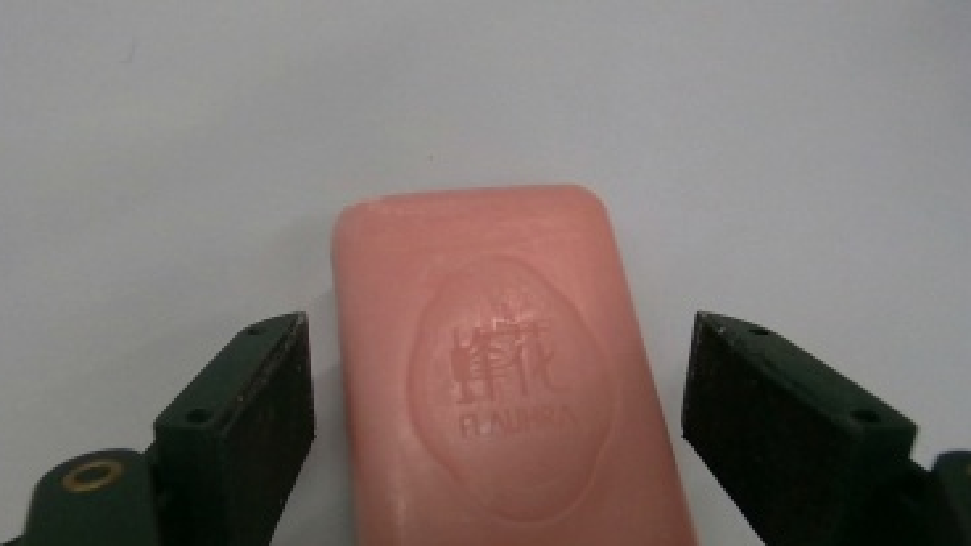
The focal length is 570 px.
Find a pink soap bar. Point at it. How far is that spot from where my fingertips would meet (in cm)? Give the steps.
Where the fingertips would meet: pixel (487, 354), depth: about 11.4 cm
Pink soap bar: pixel (526, 534), depth: about 8.4 cm
Forward = object depth - fingertip depth = 8.4 - 11.4 = -3.0 cm
Right of the fingertips: about 0.3 cm
Down from the fingertips: about 2.4 cm
Straight-line distance = sqrt(forward^2 + right^2 + down^2) = sqrt((-3.0)^2 + 0.3^2 + 2.4^2) = 3.9 cm
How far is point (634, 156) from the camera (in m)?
0.145
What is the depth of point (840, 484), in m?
0.064
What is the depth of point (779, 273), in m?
0.136
